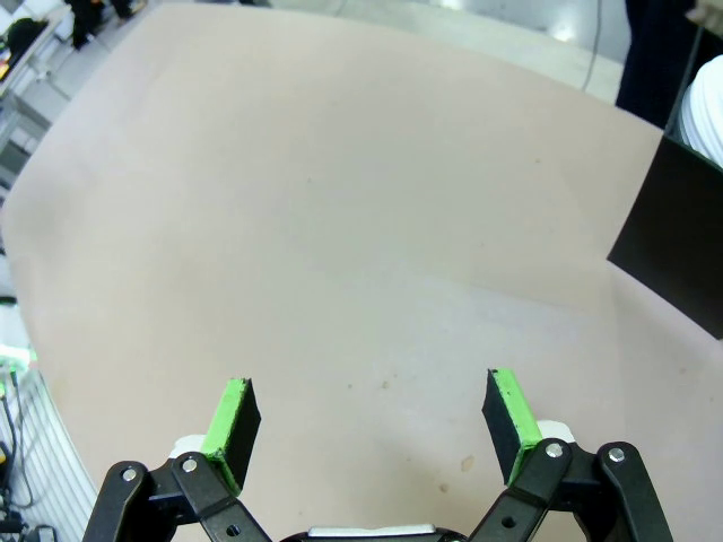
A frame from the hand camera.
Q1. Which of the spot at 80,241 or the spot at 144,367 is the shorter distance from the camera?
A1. spot at 144,367

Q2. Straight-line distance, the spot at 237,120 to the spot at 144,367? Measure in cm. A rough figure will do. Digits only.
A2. 29

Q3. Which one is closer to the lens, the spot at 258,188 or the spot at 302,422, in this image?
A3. spot at 302,422

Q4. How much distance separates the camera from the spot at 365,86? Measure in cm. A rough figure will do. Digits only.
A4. 39

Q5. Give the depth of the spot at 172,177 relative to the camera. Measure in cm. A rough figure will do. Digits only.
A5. 44

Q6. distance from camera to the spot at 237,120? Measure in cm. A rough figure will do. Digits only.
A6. 44

